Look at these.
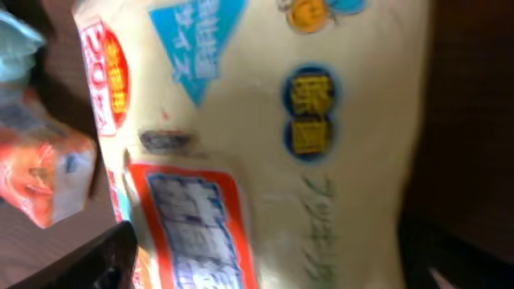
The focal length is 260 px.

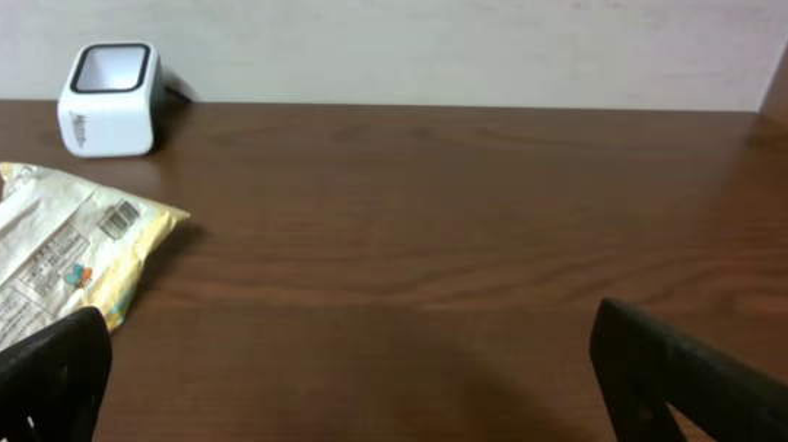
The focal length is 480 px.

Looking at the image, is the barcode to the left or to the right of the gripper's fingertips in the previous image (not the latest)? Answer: Left
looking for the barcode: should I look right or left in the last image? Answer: Left
